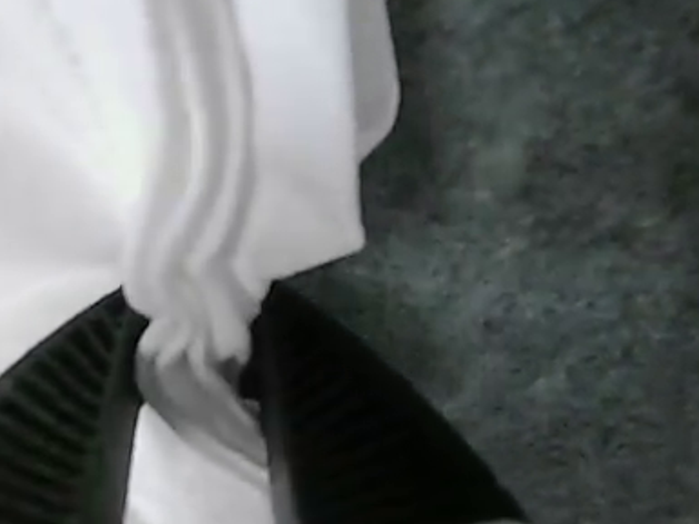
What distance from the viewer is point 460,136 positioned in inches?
4.25

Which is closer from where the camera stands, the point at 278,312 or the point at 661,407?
the point at 278,312

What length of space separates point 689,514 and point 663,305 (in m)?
0.050

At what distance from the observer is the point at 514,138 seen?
10.8 cm

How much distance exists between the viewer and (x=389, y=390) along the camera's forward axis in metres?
0.106

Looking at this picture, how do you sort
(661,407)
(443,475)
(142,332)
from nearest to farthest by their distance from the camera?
1. (443,475)
2. (142,332)
3. (661,407)

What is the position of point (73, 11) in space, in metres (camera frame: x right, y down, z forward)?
(-0.033, -0.030, 0.094)

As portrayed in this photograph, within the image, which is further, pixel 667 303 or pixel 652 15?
pixel 667 303

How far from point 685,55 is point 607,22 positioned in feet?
0.034

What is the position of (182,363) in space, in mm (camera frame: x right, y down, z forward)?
(-24, 15, 118)

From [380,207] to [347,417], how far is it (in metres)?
0.029

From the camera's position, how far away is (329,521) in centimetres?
8.7

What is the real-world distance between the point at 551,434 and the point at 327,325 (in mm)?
49

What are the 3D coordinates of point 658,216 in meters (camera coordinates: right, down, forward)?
(0.041, -0.006, 0.116)

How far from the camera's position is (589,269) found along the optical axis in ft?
0.399

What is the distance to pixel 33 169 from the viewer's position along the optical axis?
0.107 m

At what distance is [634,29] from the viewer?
9.9 centimetres

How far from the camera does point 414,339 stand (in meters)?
0.130

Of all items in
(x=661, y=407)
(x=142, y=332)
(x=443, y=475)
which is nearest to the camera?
(x=443, y=475)

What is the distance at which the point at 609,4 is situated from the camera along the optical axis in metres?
0.097

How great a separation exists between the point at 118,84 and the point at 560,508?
10.8cm

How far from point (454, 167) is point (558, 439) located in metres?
0.057
